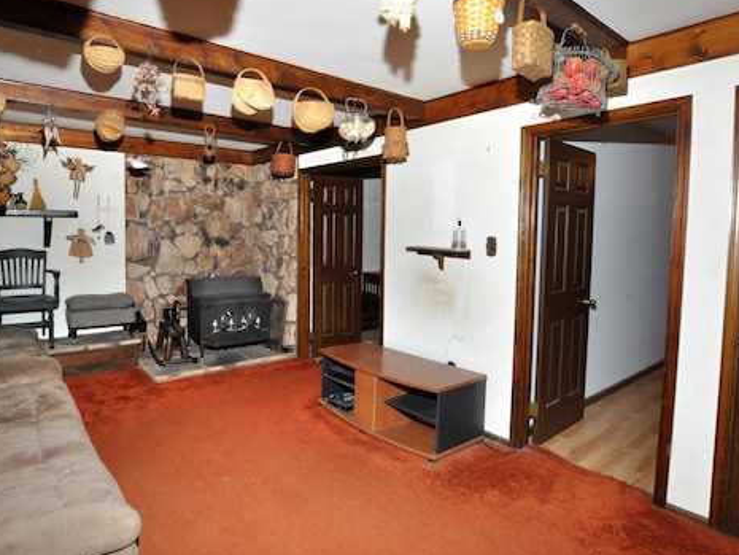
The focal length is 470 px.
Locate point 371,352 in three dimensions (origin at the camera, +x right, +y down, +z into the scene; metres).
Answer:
(0.00, 0.56, 3.60)

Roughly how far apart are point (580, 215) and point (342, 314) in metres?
2.67

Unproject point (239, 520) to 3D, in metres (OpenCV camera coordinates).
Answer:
(-0.62, 1.14, 2.19)

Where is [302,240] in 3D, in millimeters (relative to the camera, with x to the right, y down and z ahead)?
(-727, -392, 4937)

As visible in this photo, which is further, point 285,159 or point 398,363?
point 285,159

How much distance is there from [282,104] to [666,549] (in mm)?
3458

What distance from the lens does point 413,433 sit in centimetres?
318

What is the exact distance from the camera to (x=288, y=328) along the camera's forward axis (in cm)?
514

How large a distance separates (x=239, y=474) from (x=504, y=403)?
175 cm

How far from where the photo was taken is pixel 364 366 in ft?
10.6

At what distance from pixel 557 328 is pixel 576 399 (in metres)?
0.66

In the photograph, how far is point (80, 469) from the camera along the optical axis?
5.50 feet

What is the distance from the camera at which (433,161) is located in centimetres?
357

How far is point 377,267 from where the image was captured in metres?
7.28

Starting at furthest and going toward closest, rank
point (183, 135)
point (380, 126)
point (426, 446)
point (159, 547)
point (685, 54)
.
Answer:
1. point (183, 135)
2. point (380, 126)
3. point (426, 446)
4. point (685, 54)
5. point (159, 547)

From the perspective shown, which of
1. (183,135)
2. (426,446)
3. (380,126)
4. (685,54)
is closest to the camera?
(685,54)

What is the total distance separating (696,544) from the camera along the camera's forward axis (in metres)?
2.29

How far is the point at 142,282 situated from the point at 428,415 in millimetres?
3623

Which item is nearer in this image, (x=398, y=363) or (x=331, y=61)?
(x=331, y=61)

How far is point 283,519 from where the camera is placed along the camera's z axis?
7.31ft

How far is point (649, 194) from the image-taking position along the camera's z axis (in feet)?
14.4

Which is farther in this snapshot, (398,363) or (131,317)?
(131,317)

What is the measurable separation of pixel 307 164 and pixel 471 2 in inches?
138
